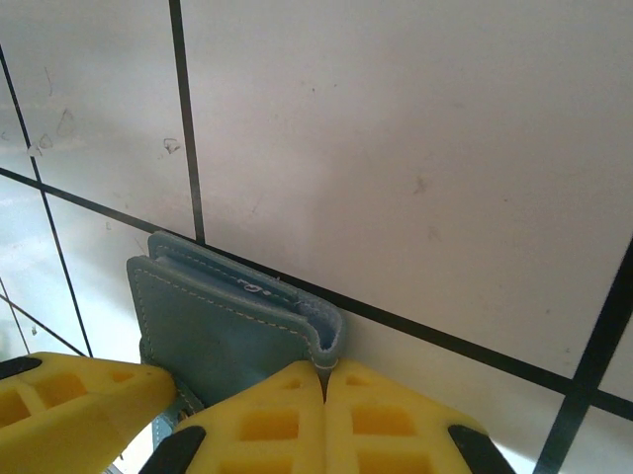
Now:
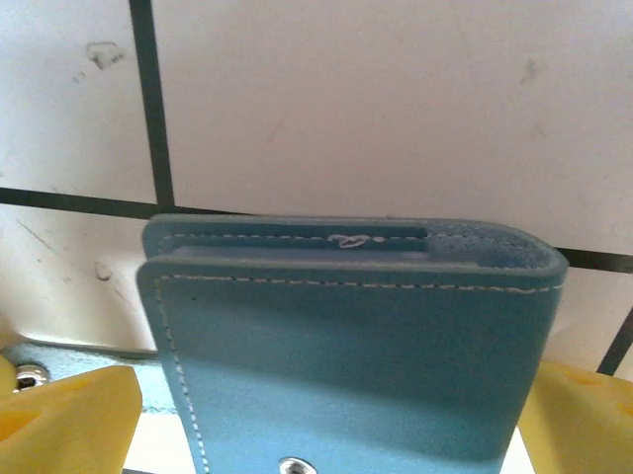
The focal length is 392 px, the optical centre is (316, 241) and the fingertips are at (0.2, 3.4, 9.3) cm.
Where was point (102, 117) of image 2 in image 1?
[169, 180]
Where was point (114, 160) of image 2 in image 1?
[175, 206]
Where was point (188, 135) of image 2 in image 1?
[210, 198]
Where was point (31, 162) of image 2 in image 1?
[138, 201]
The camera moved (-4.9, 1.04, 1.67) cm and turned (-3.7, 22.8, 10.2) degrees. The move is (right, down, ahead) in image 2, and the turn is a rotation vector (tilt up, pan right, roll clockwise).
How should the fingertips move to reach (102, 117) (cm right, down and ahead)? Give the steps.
Match in image 1: (169, 180)
Lens distortion: small
With the camera's turn undone = (169, 180) rotated by (3.7, -22.8, -10.2) degrees = (-72, 184)
Shift in x = -72 - 102 = -174 px
Pixels from centre = -72 - 316 = -388 px
Depth = (focal length · move right - pixels from centre · move ahead) / shift = (392 · (-4.9) - (-388) · 1.67) / (-174) = (-1920.8 - (-647.96)) / (-174) = -1272.84 / (-174) = 7.3 cm
Right of the camera = (x - centre x) · depth / focal length = (102 - 316) · 7.3 / 392 = -4.0 cm
Down from the camera = (y - centre y) · depth / focal length = (117 - 241) · 7.3 / 392 = -2.3 cm
Offset = (right, down, depth) - fingertips = (-4.0, -2.3, 7.3) - (0.2, 3.4, 9.3) = (-4.2, -5.7, -2.0) cm
Would the fingertips close on that exact spot? no
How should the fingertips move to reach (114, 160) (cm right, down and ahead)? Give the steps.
Match in image 1: (175, 206)
Lens distortion: small
With the camera's turn undone = (175, 206) rotated by (3.7, -22.8, -10.2) degrees = (-54, 216)
Shift in x = -54 - 114 = -168 px
Pixels from centre = -54 - 316 = -370 px
Depth = (focal length · move right - pixels from centre · move ahead) / shift = (392 · (-4.9) - (-370) · 1.67) / (-168) = (-1920.8 - (-617.9)) / (-168) = -1302.9 / (-168) = 7.8 cm
Right of the camera = (x - centre x) · depth / focal length = (114 - 316) · 7.8 / 392 = -4.0 cm
Down from the camera = (y - centre y) · depth / focal length = (160 - 241) · 7.8 / 392 = -1.6 cm
Offset = (right, down, depth) - fingertips = (-4.0, -1.6, 7.8) - (0.2, 3.4, 9.3) = (-4.2, -5.0, -1.5) cm
Would the fingertips close on that exact spot? no
